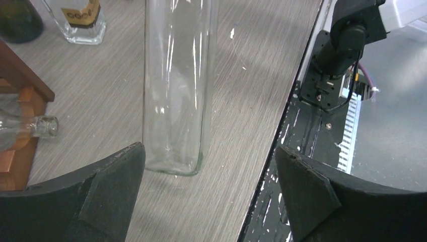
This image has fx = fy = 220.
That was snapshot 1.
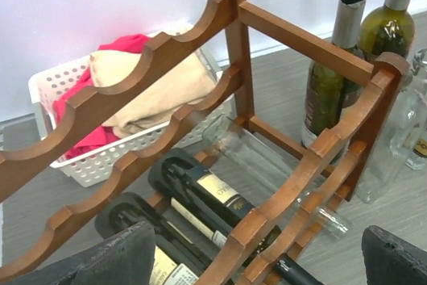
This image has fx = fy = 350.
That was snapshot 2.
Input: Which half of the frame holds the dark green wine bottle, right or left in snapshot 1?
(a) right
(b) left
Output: (b) left
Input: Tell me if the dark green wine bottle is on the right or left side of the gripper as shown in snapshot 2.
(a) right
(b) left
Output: (a) right
